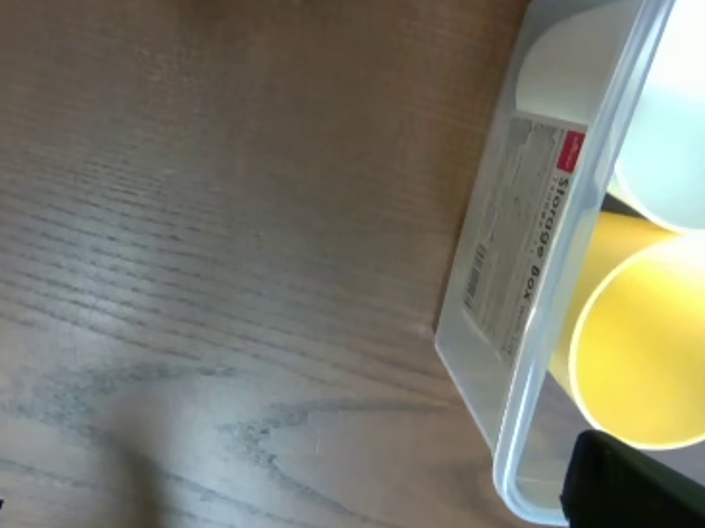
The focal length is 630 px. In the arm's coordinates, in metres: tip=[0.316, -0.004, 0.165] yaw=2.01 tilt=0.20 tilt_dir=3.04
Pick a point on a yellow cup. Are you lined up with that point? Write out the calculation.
Yellow cup: pixel (678, 318)
Going straight down, the gripper lands at: (221, 208)
Gap right in the picture ≈ 0.168 m
Gap up in the picture ≈ -0.030 m
Picture right, in the arm's axes = (cos(yaw), sin(yaw)) = (cos(2.01), sin(2.01)) = (-0.425, 0.905)
Picture up, in the arm's axes = (-sin(yaw), cos(yaw)) = (-0.905, -0.425)
Move = gap right × picture right + gap up × picture up = 0.168 × (-0.425, 0.905) + (-0.030) × (-0.905, -0.425) = (-0.044, 0.165) m
New position = tip + move = (0.316, -0.004) + (-0.044, 0.165) = (0.272, 0.161) m
Distance to move = √((-0.044)² + 0.165²) = 0.171 m
Lined up (within 0.02 m)? 0.171 ≥ 0.02, so no
